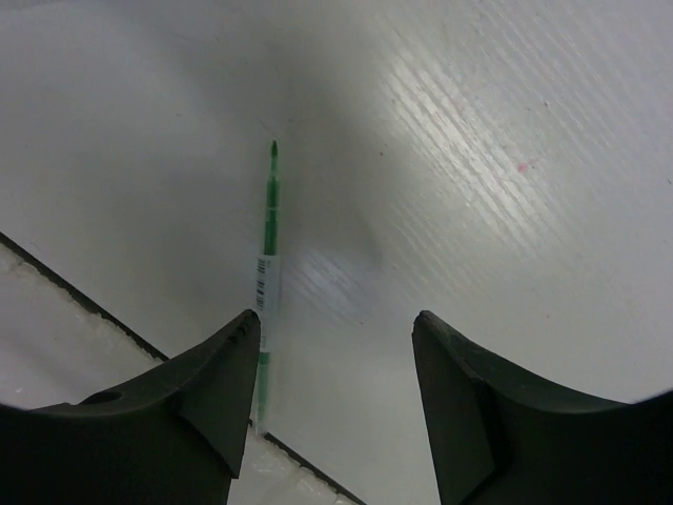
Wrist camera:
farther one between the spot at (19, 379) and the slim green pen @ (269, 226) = the spot at (19, 379)
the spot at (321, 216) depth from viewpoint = 172 millimetres
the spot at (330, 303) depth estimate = 187 millimetres
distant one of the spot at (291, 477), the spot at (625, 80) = the spot at (291, 477)
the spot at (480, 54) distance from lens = 148 millimetres
